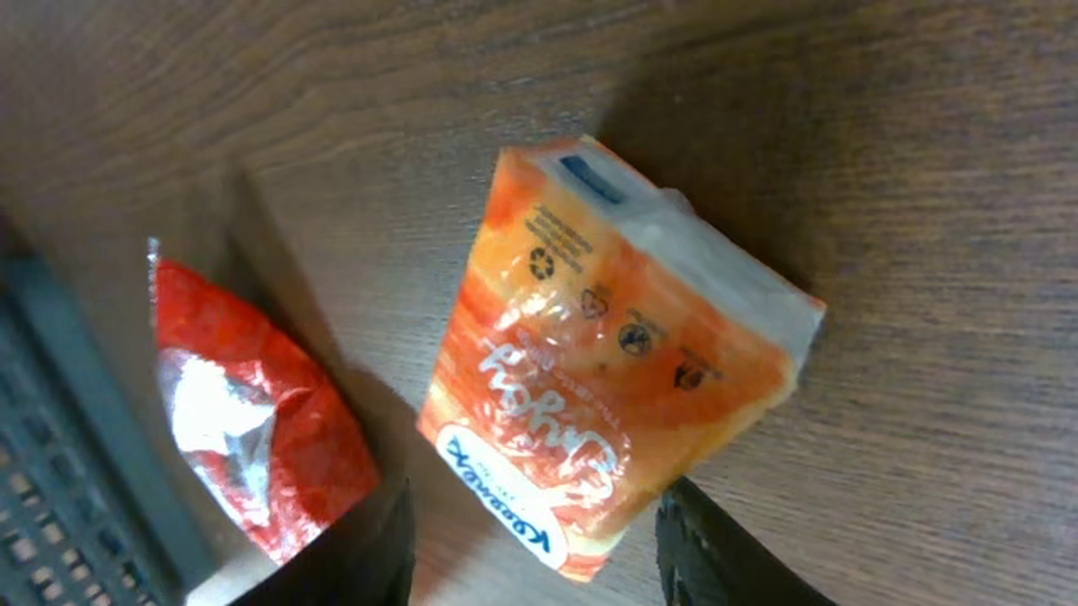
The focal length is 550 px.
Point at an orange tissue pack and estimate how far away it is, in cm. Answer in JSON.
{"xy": [627, 344], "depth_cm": 7.5}
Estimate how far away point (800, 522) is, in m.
0.109
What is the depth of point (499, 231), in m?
0.083
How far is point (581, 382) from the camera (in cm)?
8.0
